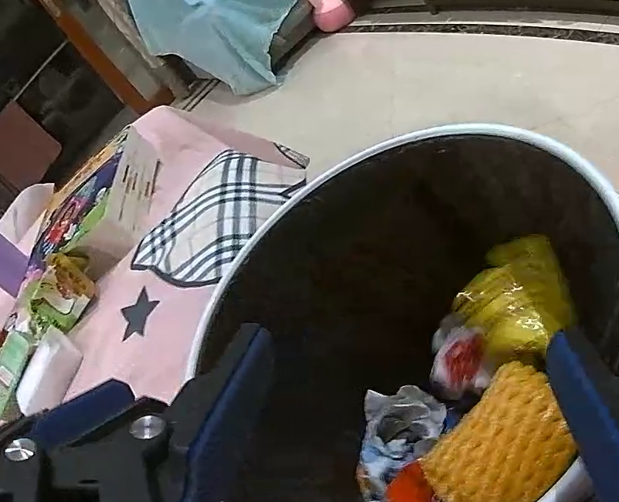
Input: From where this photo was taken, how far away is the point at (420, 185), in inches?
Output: about 9.5in
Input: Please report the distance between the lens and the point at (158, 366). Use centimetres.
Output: about 29.3cm
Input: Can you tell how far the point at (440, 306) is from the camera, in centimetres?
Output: about 29.1cm
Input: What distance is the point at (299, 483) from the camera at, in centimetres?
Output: about 21.9cm
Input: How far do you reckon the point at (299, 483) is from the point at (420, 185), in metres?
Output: about 0.166m
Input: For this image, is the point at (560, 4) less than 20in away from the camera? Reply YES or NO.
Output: NO
